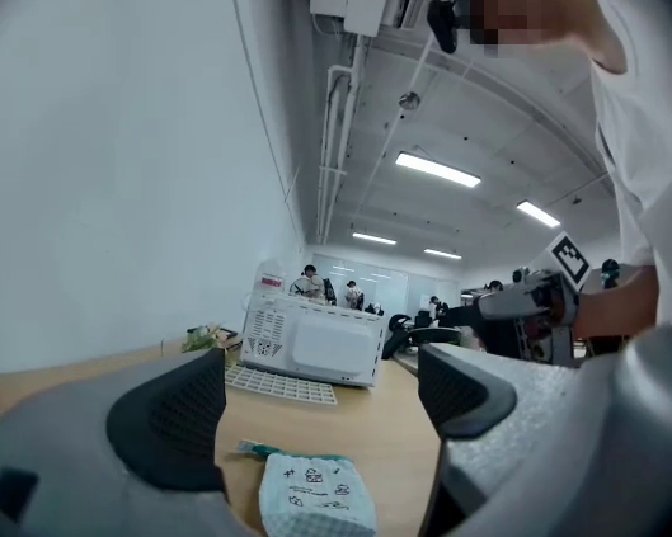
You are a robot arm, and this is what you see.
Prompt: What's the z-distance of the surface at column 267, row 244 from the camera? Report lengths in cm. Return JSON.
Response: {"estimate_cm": 196.8}

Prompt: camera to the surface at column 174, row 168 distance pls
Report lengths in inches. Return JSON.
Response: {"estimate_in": 20.3}

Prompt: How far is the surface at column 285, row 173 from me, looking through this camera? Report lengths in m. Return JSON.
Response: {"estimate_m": 1.974}

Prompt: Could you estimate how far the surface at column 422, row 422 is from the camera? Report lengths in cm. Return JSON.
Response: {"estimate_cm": 41.9}

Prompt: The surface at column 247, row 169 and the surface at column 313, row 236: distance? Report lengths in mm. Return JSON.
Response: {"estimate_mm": 3914}

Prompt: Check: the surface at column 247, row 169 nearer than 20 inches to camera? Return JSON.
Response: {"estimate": false}

